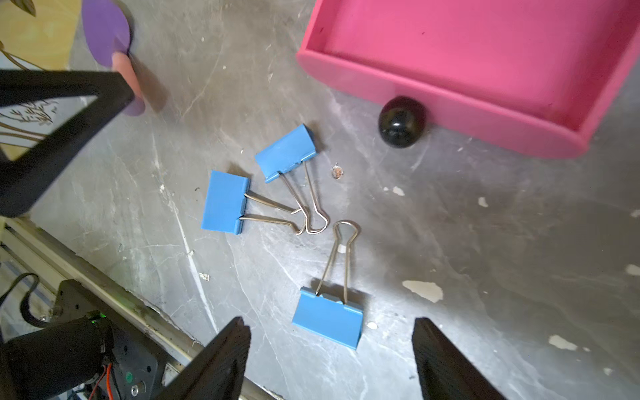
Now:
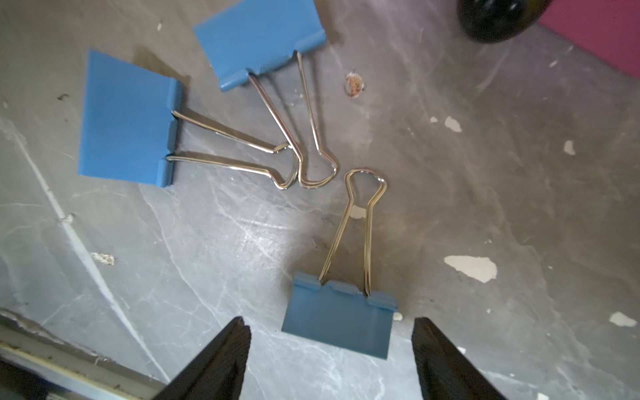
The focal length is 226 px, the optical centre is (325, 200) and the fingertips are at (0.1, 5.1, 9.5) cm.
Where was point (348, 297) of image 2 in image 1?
[332, 305]
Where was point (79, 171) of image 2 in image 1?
[201, 227]
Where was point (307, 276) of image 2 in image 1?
[308, 289]
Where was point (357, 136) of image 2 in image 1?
[340, 201]
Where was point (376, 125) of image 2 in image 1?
[351, 194]
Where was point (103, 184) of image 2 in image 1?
[209, 233]
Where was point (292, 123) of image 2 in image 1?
[302, 196]
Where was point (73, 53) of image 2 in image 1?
[203, 168]
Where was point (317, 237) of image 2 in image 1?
[318, 265]
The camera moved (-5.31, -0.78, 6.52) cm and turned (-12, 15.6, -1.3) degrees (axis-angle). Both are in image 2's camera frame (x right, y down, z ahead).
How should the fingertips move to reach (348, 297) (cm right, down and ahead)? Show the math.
In image 1: (332, 305)
Lens distortion: small
With the camera's turn undone = (332, 305) rotated by (12, -15.6, 1.3) degrees = (269, 253)
Parallax in x = 269 - 348 = -79 px
Pixels from centre = 269 - 325 = -56 px
Depth = (focal length * move right - pixels from centre * move ahead) / parallax = (226 * (-5.31) - (-56) * 6.52) / (-79) = (-1200.06 - (-365.12)) / (-79) = -834.94 / (-79) = 10.6 cm
Right of the camera ≈ 1.1 cm
Down from the camera ≈ 4.2 cm
From the fingertips = (right, down, depth) - fingertips = (1.1, 4.2, 10.6) - (0.1, 5.1, 9.5) = (1.0, -0.9, 1.1) cm
Would closing now pinch that exact spot? maybe
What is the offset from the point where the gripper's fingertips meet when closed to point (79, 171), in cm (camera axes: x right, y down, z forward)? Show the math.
In image 1: (201, 227)
Lens distortion: small
With the camera's turn undone = (201, 227) rotated by (12, -15.6, 1.3) degrees = (104, 176)
Parallax in x = 104 - 79 = 25 px
Pixels from centre = 104 - 325 = -221 px
Depth = (focal length * move right - pixels from centre * move ahead) / parallax = (226 * (-5.31) - (-221) * 6.52) / 25 = (-1200.06 - (-1440.92)) / 25 = 240.86 / 25 = 9.6 cm
Right of the camera = (x - centre x) * depth / focal length = (79 - 325) * 9.6 / 226 = -10.4 cm
Down from the camera = (y - centre y) * depth / focal length = (171 - 200) * 9.6 / 226 = -1.2 cm
From the fingertips = (right, down, depth) - fingertips = (-10.4, -1.2, 9.6) - (0.1, 5.1, 9.5) = (-10.5, -6.3, 0.1) cm
Would closing now pinch that exact spot? no
